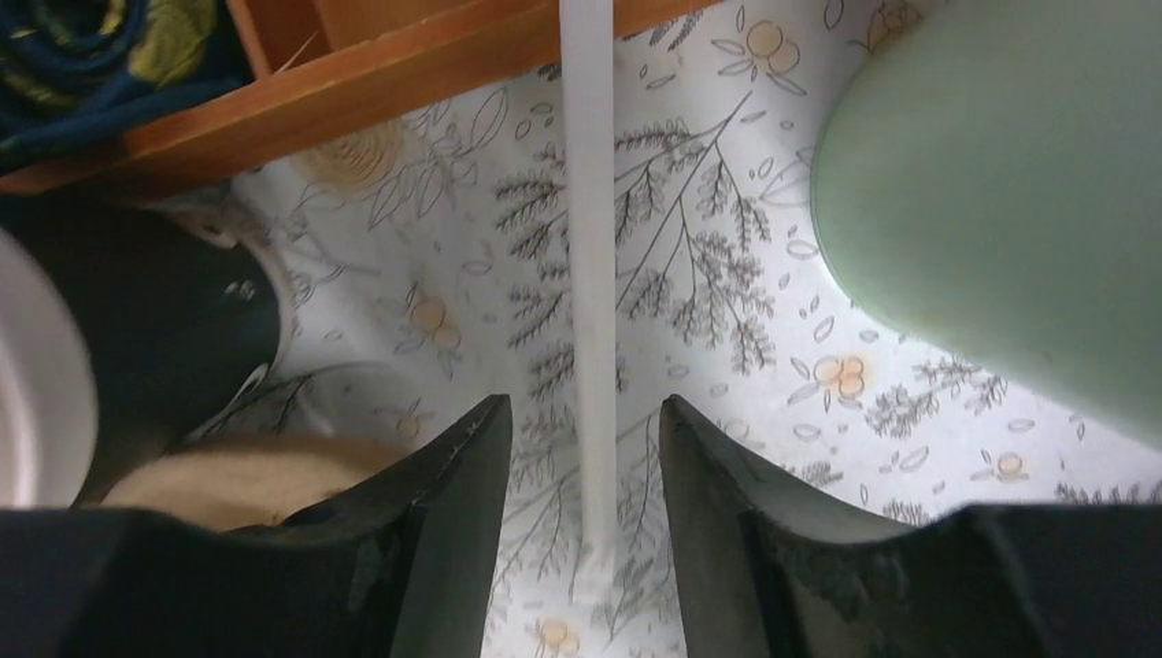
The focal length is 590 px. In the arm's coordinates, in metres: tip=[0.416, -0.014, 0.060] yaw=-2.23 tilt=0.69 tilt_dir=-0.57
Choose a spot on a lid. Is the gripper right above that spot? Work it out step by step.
Lid: pixel (45, 376)
Spot straight below the gripper: (596, 359)
Error right in the image ≈ -0.090 m
Error up in the image ≈ 0.020 m (as if seen from straight overhead; perspective puts the point's pixel below the landing spot)
Image right, in the arm's axes = (cos(yaw), sin(yaw)) = (cos(-2.23), sin(-2.23)) = (-0.612, -0.790)
Image up, in the arm's axes = (-sin(yaw), cos(yaw)) = (0.790, -0.612)
Move = error right * image right + error up * image up = -0.090 * (-0.612, -0.790) + 0.020 * (0.790, -0.612) = (0.071, 0.059) m
New position = tip + move = (0.416, -0.014) + (0.071, 0.059) = (0.487, 0.045) m
Length of the move = sqrt(0.071^2 + 0.059^2) = 0.092 m
Lined up (within 0.02 m)? 0.092 >= 0.02, so no
